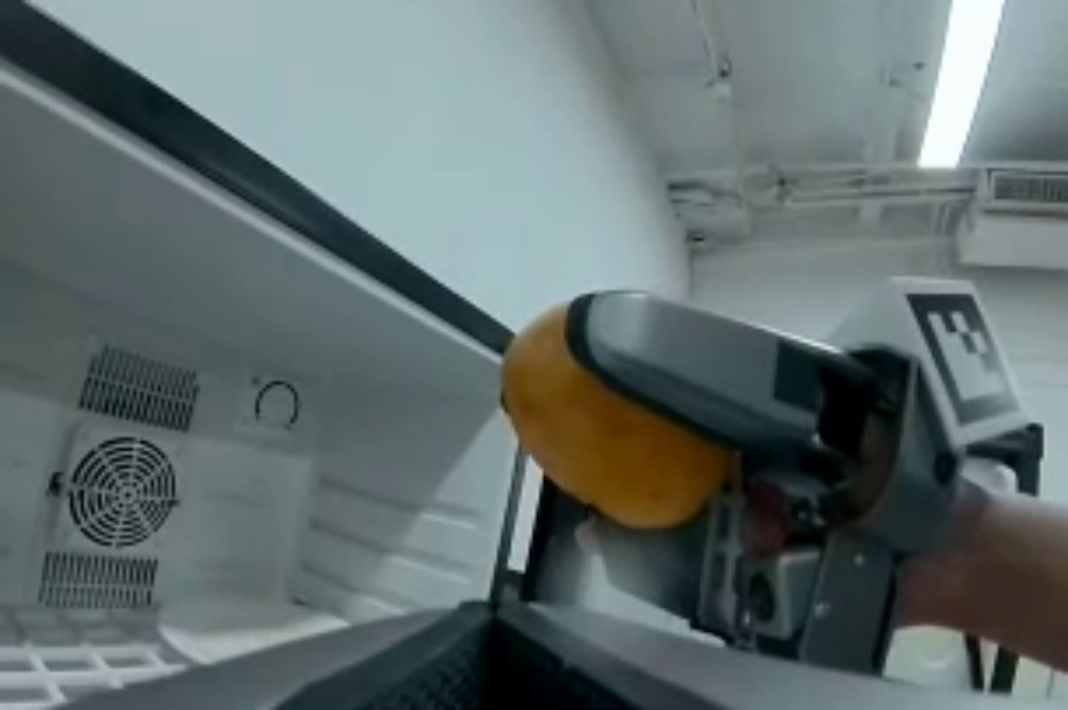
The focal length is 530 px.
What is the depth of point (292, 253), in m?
0.22
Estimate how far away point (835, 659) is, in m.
0.13
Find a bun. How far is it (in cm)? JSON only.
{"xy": [604, 417], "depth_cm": 15.8}
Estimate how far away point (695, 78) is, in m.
2.17
